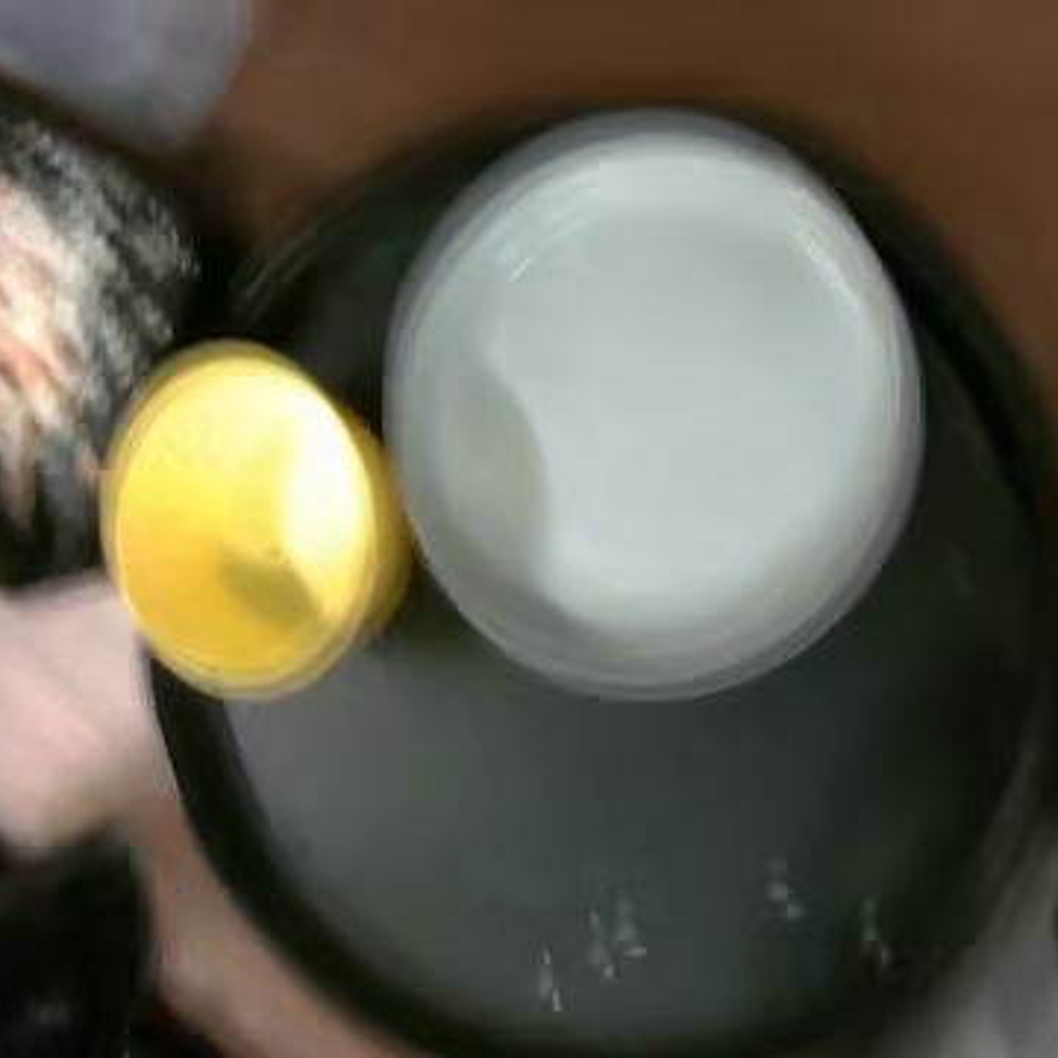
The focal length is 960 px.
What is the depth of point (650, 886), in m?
0.35
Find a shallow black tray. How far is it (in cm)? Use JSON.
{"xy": [445, 809], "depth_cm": 37.9}
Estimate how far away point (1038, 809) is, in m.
0.29
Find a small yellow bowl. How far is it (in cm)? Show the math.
Location: (257, 539)
Edge pixels: (125, 423), (366, 634)
Size in pixels = √((366 - 125)² + (634 - 423)²) = 320 px
Real size ≈ 12.6 cm
Distance from the camera = focal length · real size / size in pixels = 960 · 12.6 / 320 = 37.8 cm
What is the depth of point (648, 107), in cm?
34.5
